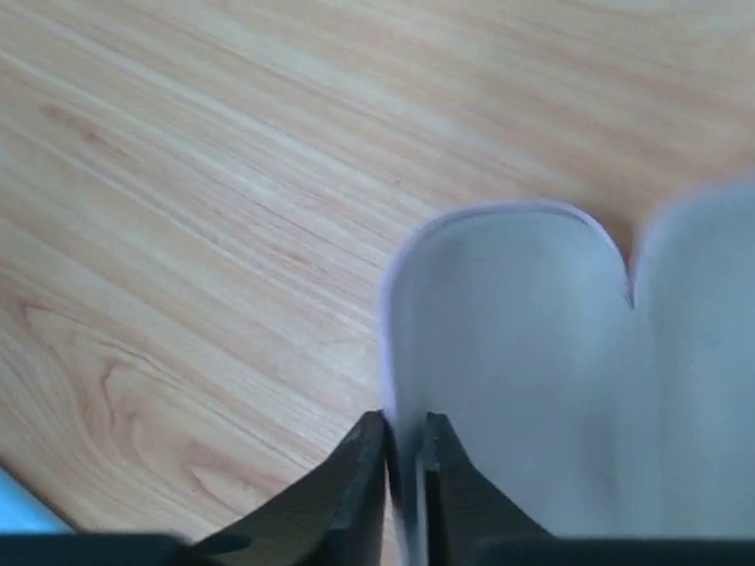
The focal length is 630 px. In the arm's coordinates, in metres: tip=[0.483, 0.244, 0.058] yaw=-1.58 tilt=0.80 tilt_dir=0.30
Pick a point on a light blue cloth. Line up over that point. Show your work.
Light blue cloth: at (7, 511)
Spot straight below the gripper: (441, 402)
Offset right in the picture ≈ -0.173 m
Offset up in the picture ≈ -0.055 m
Picture right, in the arm's axes = (cos(yaw), sin(yaw)) = (cos(-1.58), sin(-1.58)) = (-0.009, -1.000)
Picture up, in the arm's axes = (-sin(yaw), cos(yaw)) = (1.000, -0.009)
Move = offset right × picture right + offset up × picture up = -0.173 × (-0.009, -1.000) + (-0.055) × (1.000, -0.009) = (-0.053, 0.173) m
New position = tip + move = (0.483, 0.244) + (-0.053, 0.173) = (0.430, 0.417) m
Distance to move = √((-0.053)² + 0.173²) = 0.181 m
Lined up already (within 0.02 m)? 0.181 ≥ 0.02, so no
